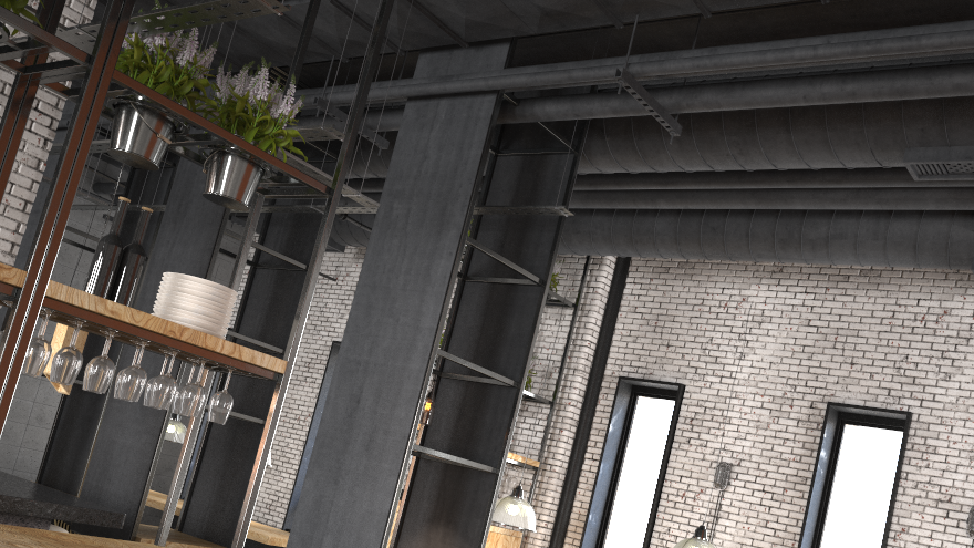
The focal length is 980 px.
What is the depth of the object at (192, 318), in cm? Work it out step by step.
Edge pixels: (152, 313), (230, 314)
Actual span ≈ 36.0 cm
Span in the image = sqrt((230 - 152)^2 + (314 - 313)^2) = 78 px
Depth = focal length * actual span / span in the image = 980 * 36.0 / 78 = 452.3 cm
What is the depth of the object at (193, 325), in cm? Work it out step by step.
Edge pixels: (165, 320), (228, 322)
Actual span ≈ 29.0 cm
Span in the image = sqrt((228 - 165)^2 + (322 - 320)^2) = 63 px
Depth = focal length * actual span / span in the image = 980 * 29.0 / 63 = 451.1 cm
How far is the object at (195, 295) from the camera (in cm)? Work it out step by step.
Edge pixels: (157, 291), (236, 296)
Actual span ≈ 36.2 cm
Span in the image = sqrt((236 - 157)^2 + (296 - 291)^2) = 79 px
Depth = focal length * actual span / span in the image = 980 * 36.2 / 79 = 449.1 cm
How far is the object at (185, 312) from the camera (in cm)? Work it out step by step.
Edge pixels: (152, 313), (232, 311)
Actual span ≈ 36.6 cm
Span in the image = sqrt((232 - 152)^2 + (313 - 311)^2) = 80 px
Depth = focal length * actual span / span in the image = 980 * 36.6 / 80 = 448.4 cm
